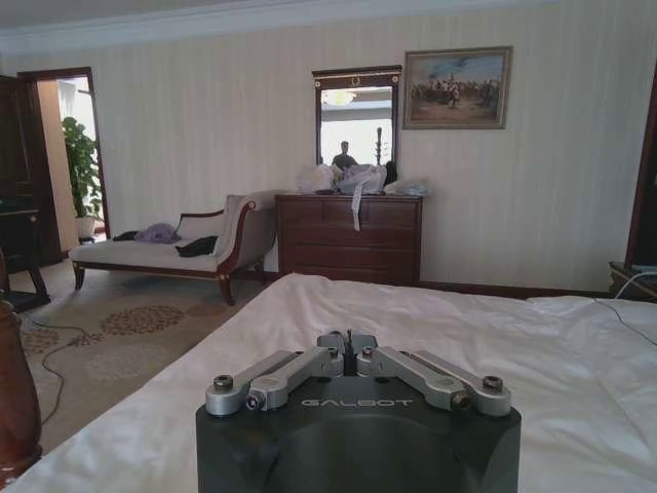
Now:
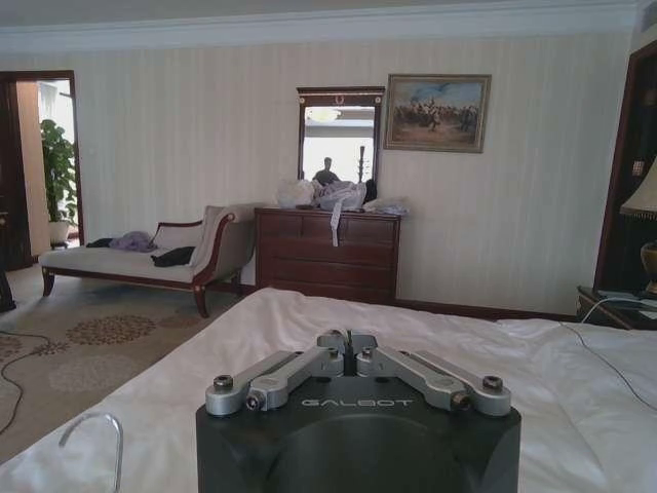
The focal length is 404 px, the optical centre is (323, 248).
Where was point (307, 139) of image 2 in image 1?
[324, 123]
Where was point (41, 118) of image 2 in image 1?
[62, 116]
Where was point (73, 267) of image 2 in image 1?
[101, 261]
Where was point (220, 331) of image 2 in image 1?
[250, 317]
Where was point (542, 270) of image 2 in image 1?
[570, 247]
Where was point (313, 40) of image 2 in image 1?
[327, 21]
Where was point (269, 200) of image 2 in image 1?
[289, 187]
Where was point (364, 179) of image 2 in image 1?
[383, 161]
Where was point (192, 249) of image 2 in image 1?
[215, 238]
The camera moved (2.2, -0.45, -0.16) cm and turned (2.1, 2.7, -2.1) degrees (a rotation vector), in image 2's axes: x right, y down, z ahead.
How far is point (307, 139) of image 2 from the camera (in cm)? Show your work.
In image 1: (324, 123)
Lens distortion: small
Corrected for the turn = (324, 123) rotated by (-2.1, -2.7, 2.1) degrees = (309, 139)
Shift in x = 309 - 307 = 2 px, too small to triangulate
Estimated depth ≈ 357.1 cm
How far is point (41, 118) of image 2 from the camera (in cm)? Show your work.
In image 1: (62, 116)
Lens distortion: small
Corrected for the turn = (62, 116) rotated by (-2.1, -2.7, 2.1) degrees = (42, 118)
Shift in x = 42 - 41 = 1 px, too small to triangulate
Estimated depth ≈ 475.5 cm
